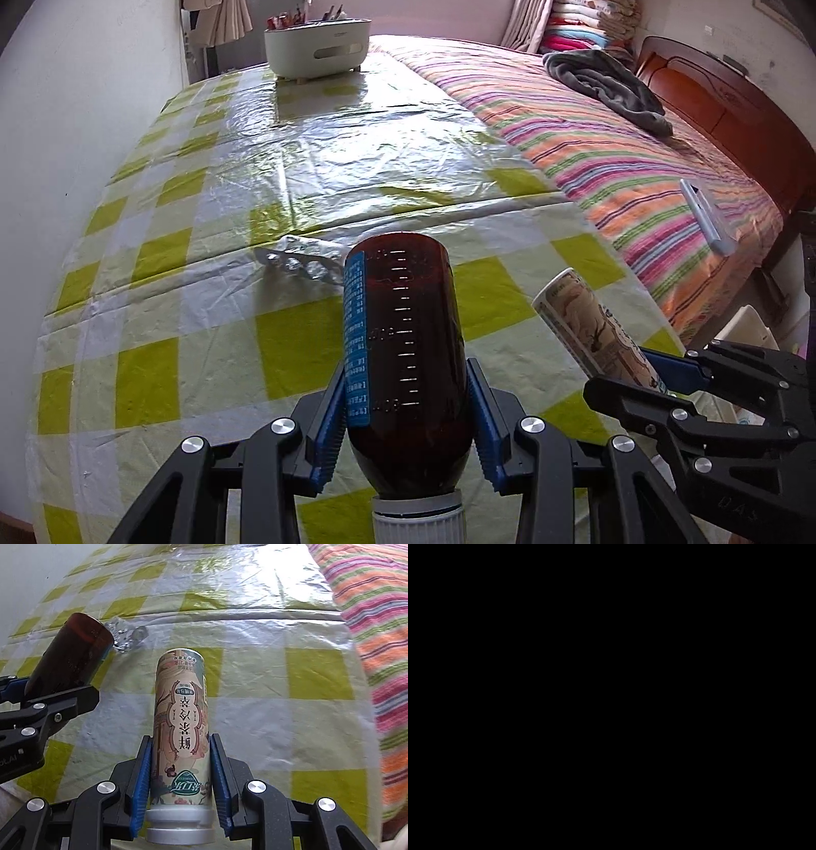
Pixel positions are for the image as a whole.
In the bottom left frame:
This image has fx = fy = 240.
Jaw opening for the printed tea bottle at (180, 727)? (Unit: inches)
1.0 inches.
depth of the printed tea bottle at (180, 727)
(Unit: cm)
10.9 centimeters.
